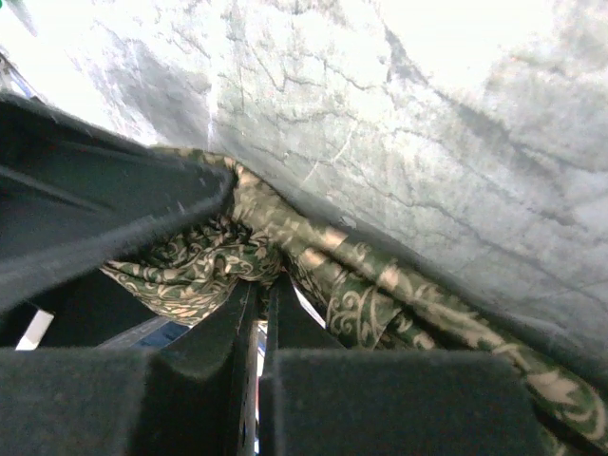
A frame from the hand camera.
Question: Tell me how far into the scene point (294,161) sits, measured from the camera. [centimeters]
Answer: I'd say 9.9 cm.

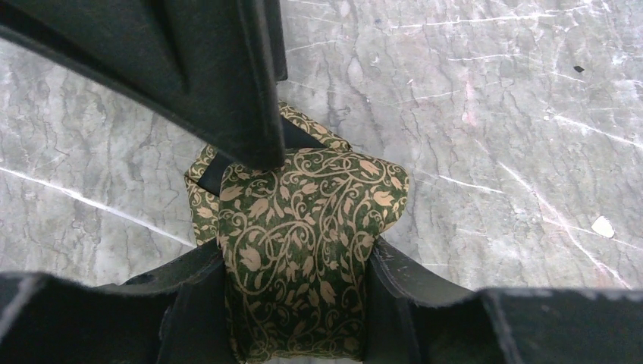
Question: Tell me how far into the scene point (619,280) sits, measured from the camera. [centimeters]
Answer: I'd say 15.1 cm.

